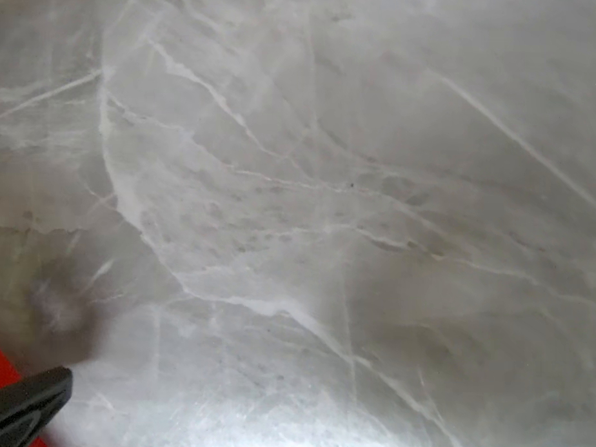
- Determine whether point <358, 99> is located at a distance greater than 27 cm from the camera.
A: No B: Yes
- A
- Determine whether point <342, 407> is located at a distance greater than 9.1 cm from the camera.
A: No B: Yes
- B
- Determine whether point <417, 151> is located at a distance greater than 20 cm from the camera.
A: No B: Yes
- A
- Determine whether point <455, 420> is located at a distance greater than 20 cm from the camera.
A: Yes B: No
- B
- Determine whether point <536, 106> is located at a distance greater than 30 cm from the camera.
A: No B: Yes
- A
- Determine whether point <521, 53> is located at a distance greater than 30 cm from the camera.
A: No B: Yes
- A
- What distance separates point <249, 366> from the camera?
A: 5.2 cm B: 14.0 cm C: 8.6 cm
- B
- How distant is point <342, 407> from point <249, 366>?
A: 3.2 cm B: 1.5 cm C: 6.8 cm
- A
